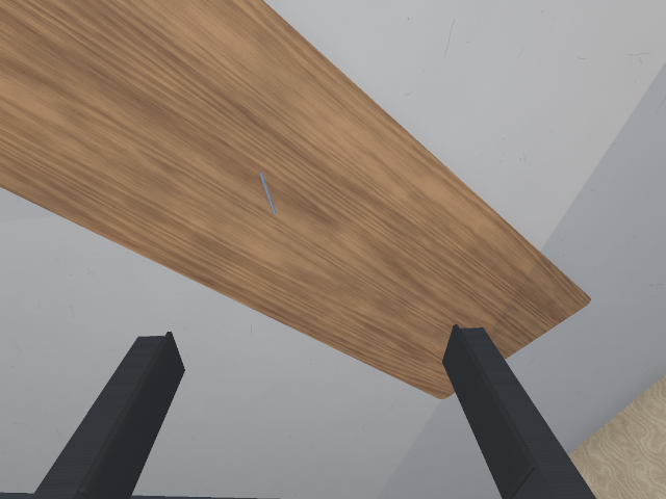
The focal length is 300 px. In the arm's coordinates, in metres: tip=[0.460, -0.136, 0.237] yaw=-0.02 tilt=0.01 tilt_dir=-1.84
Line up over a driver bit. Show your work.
Driver bit: at (267, 192)
Going straight down, the gripper lands at: (315, 175)
Gap right in the picture ~ -0.041 m
Gap up in the picture ~ -0.015 m
Picture right, in the arm's axes = (cos(yaw), sin(yaw)) = (cos(-0.02), sin(-0.02)) = (1.000, -0.020)
Picture up, in the arm's axes = (-sin(yaw), cos(yaw)) = (0.020, 1.000)
Move = gap right * picture right + gap up * picture up = -0.041 * (1.000, -0.020) + (-0.015) * (0.020, 1.000) = (-0.041, -0.014) m
New position = tip + move = (0.460, -0.136) + (-0.041, -0.014) = (0.419, -0.150) m
Distance to move = sqrt((-0.041)**2 + (-0.014)**2) = 0.043 m
Lined up already (within 0.02 m)? 0.043 >= 0.02, so no
